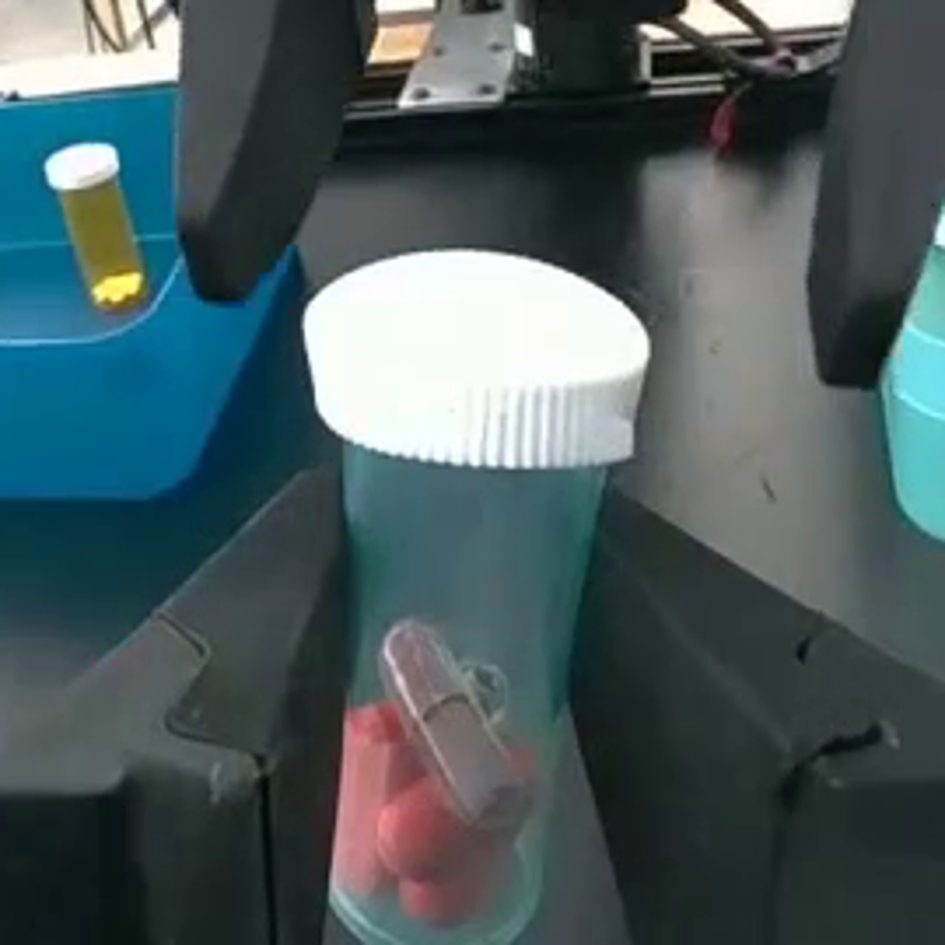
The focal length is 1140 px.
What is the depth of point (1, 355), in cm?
32.6
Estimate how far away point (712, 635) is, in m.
0.072
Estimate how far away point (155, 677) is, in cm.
6.6
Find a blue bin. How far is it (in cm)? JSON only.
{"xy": [5, 397], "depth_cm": 33.6}
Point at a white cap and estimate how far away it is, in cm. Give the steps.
Position in the image: (477, 351)
Opposite edges: (309, 360), (645, 360)
Size in pixels = 645 − 309 = 336 px
Physical size ≈ 2.6 cm
Distance from the camera = focal length × physical size / size in pixels = 1140 × 2.6 / 336 = 8.8 cm
